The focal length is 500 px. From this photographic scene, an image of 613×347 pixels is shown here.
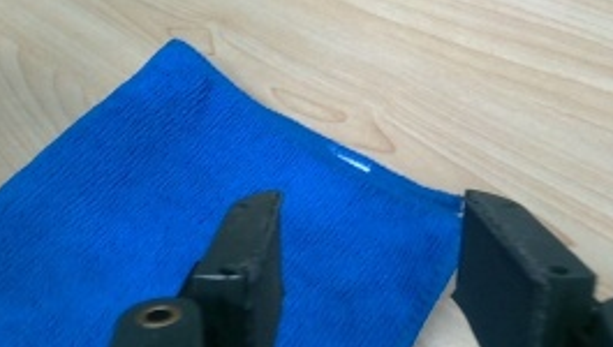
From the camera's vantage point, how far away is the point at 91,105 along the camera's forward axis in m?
0.23

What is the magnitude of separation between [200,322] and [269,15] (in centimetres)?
20.7

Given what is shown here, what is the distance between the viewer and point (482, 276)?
0.09 meters

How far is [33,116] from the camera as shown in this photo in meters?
0.23

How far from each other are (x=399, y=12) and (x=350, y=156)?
89 mm

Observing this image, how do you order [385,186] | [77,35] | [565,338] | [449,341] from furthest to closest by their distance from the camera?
[77,35] > [385,186] > [449,341] > [565,338]

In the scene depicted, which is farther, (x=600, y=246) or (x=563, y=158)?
(x=563, y=158)

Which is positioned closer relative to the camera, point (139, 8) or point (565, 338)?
point (565, 338)

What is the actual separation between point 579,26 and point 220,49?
165mm

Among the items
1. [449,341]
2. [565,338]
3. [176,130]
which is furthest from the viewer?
[176,130]

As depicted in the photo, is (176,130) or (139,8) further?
(139,8)

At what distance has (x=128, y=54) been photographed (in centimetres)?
24.5

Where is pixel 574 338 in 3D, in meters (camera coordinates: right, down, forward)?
(0.038, 0.023, 0.068)

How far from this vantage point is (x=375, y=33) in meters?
0.23

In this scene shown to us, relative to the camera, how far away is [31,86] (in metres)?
0.24

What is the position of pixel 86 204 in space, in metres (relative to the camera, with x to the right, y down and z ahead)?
(-0.083, 0.012, 0.194)

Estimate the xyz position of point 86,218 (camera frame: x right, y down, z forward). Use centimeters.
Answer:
(-8.2, 1.7, 19.0)

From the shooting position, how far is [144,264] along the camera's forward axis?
0.18m

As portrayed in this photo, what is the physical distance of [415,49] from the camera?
0.23 m

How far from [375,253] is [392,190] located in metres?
0.03

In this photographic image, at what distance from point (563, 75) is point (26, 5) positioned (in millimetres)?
268

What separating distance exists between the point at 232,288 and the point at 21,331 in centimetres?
13.3

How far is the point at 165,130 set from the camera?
20.6 cm
